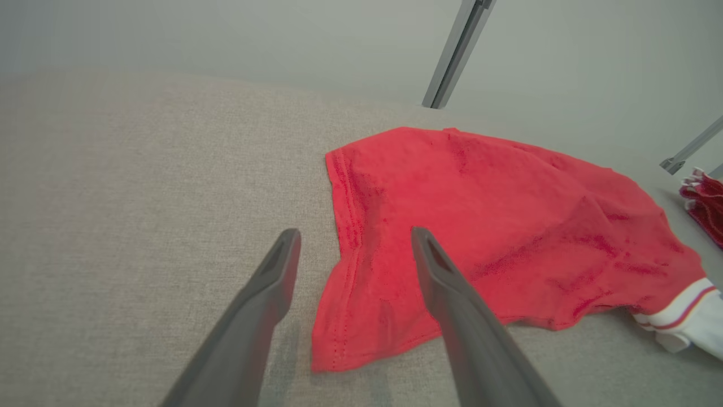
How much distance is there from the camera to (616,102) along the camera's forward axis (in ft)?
2.54

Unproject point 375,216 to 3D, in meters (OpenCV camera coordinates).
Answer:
(0.011, 0.000, 0.200)

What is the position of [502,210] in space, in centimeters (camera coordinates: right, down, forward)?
(10.7, -0.5, 20.8)

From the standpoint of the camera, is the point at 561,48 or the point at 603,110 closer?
the point at 561,48

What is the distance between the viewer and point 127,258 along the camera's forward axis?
169 millimetres

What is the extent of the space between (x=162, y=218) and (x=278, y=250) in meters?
0.15

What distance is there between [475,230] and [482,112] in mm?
688

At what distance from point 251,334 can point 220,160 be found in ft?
0.69

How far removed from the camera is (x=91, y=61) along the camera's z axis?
53.6 cm

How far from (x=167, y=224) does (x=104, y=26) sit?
23.65 inches

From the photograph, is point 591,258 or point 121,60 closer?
point 591,258

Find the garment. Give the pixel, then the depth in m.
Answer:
(480, 226), 0.193 m

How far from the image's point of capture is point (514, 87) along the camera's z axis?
0.71 m

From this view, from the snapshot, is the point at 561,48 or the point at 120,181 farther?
the point at 561,48

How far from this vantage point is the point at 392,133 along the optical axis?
26.3 cm

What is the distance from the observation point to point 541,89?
72.4 cm

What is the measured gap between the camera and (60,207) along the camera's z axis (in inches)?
7.12

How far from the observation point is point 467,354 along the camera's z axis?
0.06 metres
